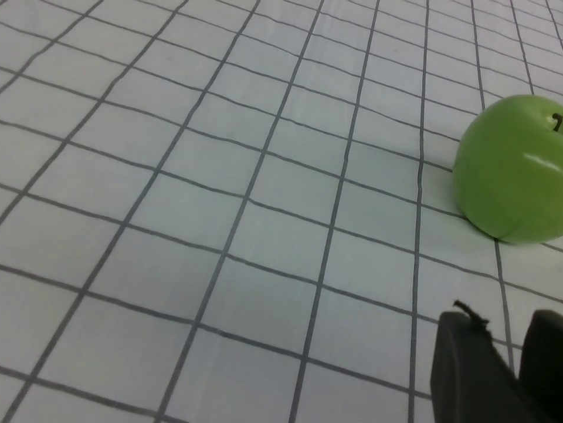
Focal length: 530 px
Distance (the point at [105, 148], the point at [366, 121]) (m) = 0.170
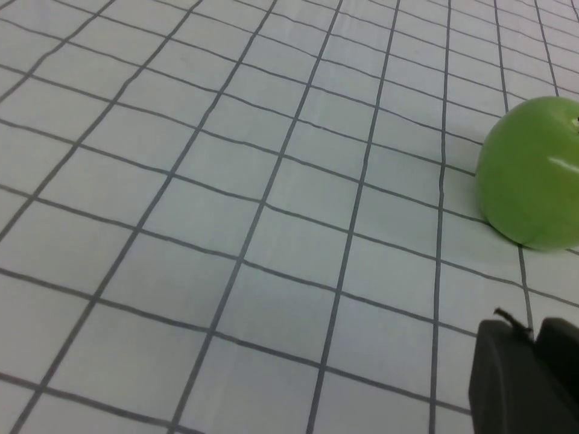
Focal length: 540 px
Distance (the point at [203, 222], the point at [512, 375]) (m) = 0.195
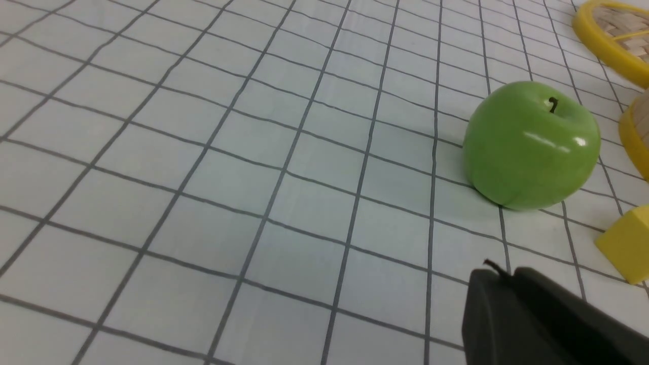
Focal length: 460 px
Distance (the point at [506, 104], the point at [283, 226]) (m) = 0.154
